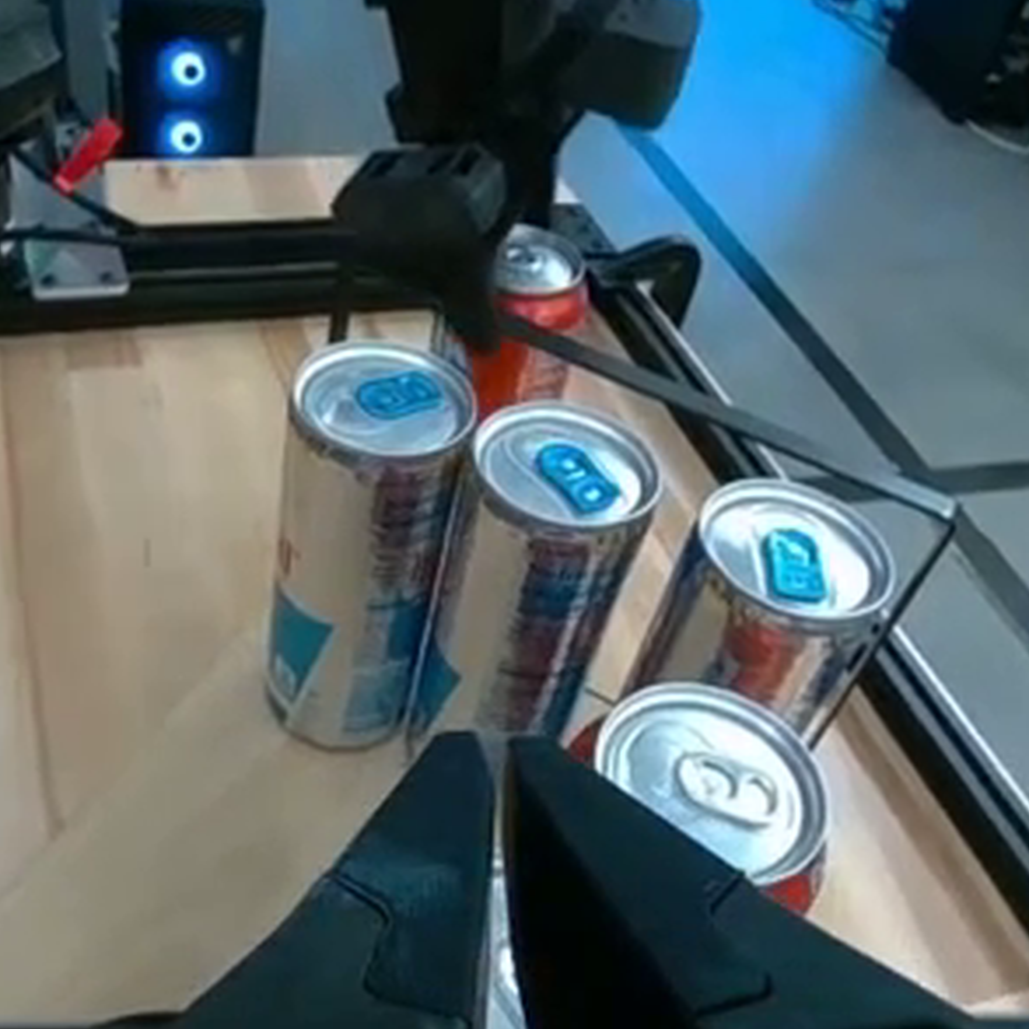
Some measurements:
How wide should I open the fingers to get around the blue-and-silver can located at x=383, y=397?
About 4.6 cm across.
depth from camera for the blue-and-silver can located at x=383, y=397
That's 31.8 cm.
